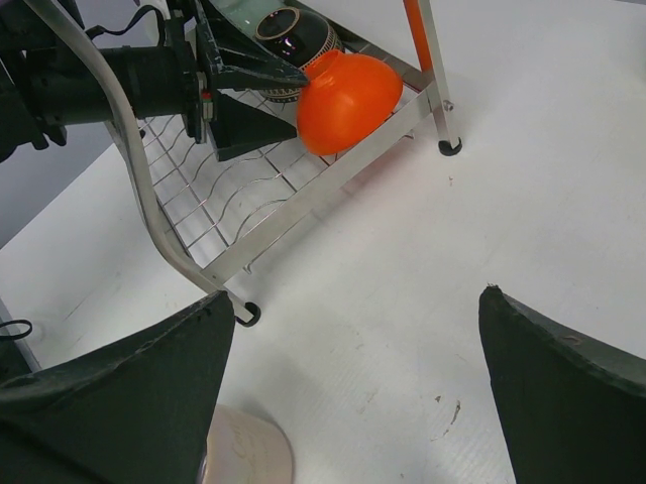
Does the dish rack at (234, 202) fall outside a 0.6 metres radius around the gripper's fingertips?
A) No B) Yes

A)

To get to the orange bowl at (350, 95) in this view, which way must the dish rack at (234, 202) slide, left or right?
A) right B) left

A)

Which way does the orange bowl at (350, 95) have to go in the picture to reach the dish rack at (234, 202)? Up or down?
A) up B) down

B)

